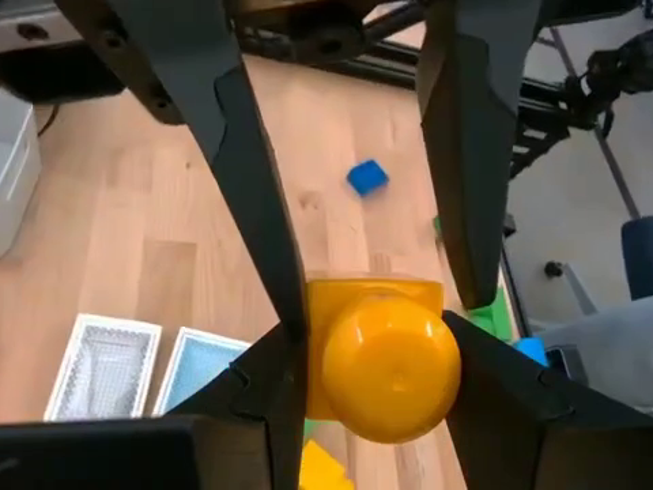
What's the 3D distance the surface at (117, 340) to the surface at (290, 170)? roughly 26.2 cm
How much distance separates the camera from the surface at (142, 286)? It's roughly 39.9 cm from the lens.
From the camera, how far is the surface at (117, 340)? The depth is 35.5 cm.
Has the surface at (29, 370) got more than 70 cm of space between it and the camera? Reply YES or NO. NO
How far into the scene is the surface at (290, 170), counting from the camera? I'd estimate 51.6 cm.
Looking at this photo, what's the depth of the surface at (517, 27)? I'd say 8.6 cm.
